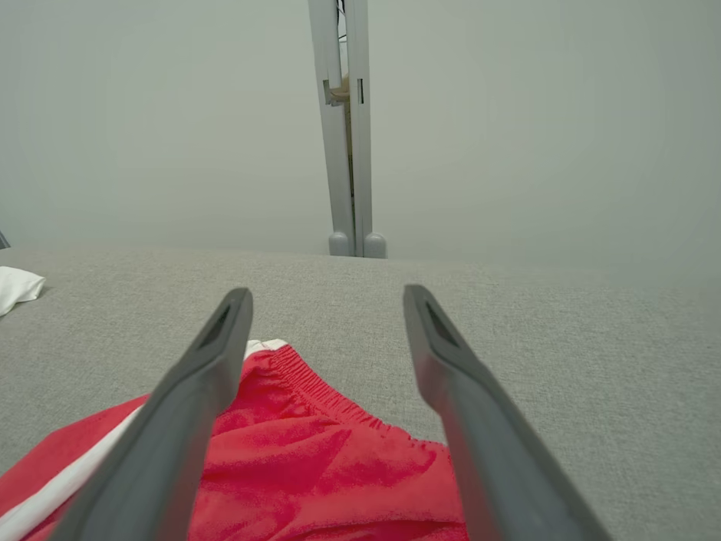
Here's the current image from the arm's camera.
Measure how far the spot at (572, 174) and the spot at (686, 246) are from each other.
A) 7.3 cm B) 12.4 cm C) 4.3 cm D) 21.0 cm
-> D
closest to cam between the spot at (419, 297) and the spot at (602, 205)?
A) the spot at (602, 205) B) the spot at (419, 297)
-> B
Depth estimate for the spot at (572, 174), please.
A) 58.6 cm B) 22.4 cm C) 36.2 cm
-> A
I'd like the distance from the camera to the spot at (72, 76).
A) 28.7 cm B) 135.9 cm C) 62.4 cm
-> C
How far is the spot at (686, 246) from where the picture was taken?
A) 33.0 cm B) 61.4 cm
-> B
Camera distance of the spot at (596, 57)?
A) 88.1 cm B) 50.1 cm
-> B
